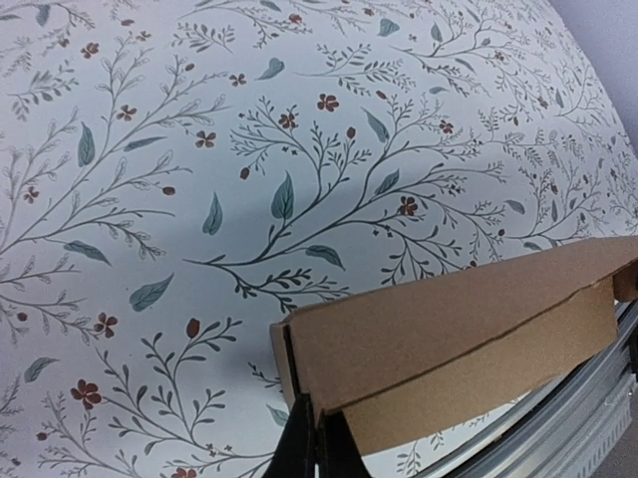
Q1. How far away does the point at [66, 357] sit from the point where this was shot? (in inches) Round it.
A1. 6

Q2. What depth would a depth sensor at the camera report for the point at [130, 89]? (in inches) Round it.
A2. 8

Q3. Checking: how far is the point at [29, 325] from the point at [130, 89]? (in inches) Round it.
A3. 7

Q4. What depth does the camera see the point at [29, 325] at? (in inches) Round it.
A4. 6

